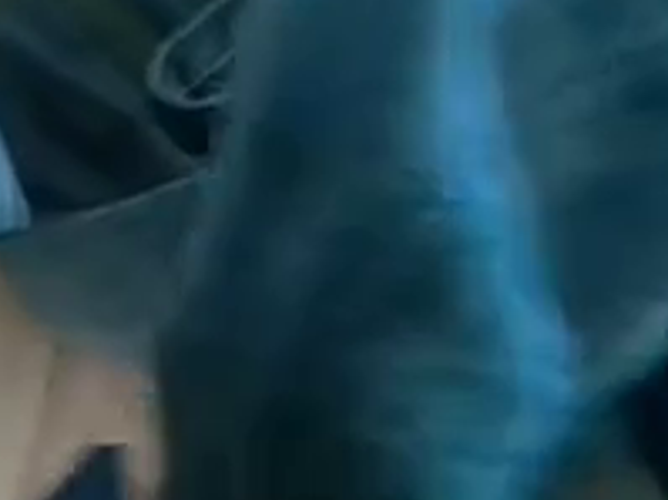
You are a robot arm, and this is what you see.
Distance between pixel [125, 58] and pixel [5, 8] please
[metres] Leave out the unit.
0.038
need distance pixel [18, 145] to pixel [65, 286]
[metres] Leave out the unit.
0.078
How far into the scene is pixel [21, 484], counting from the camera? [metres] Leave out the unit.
0.258
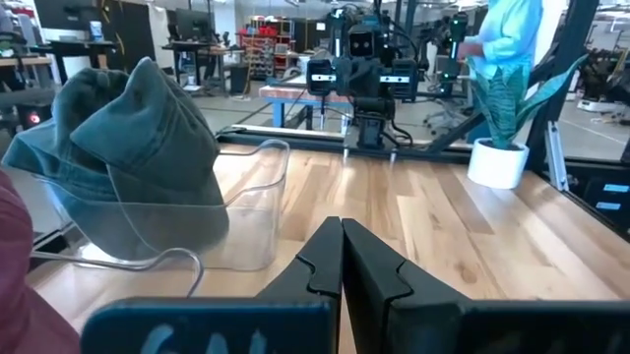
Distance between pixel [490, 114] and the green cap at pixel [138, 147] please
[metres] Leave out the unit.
0.567
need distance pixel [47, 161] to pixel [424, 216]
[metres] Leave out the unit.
0.467
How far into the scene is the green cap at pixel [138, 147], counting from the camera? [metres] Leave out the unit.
0.310
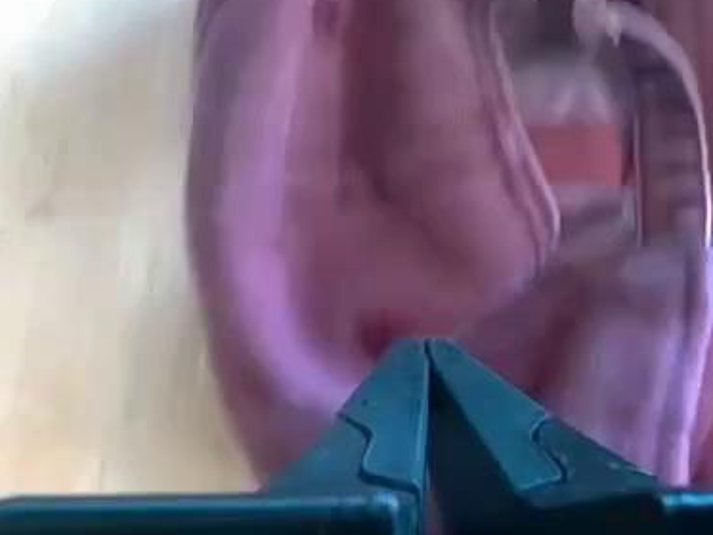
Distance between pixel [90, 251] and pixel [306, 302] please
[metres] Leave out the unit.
0.046
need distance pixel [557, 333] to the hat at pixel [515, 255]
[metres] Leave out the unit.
0.020
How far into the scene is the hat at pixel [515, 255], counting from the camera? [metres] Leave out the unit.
0.144
